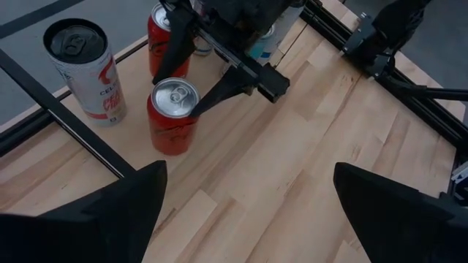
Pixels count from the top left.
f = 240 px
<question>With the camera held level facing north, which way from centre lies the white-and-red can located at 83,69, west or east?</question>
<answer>west</answer>
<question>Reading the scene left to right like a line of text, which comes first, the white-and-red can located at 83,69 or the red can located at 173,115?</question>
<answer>the white-and-red can</answer>
